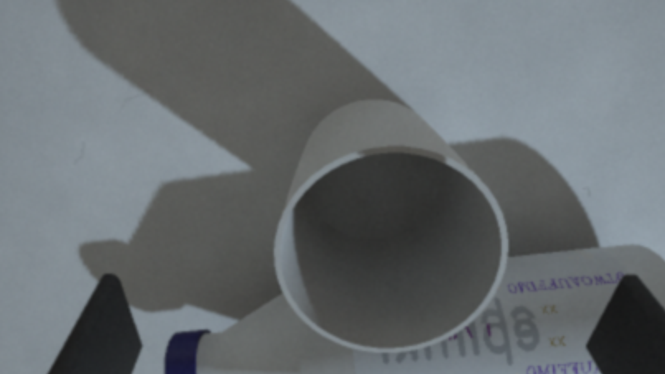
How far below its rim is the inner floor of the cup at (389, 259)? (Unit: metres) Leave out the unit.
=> 0.07
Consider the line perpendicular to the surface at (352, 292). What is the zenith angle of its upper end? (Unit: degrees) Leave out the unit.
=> 90
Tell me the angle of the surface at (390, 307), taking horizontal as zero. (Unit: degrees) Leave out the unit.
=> 90
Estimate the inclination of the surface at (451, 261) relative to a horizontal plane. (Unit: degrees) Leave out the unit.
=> 90
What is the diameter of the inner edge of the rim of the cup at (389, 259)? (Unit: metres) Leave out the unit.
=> 0.06
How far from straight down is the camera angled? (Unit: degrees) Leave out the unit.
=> 19
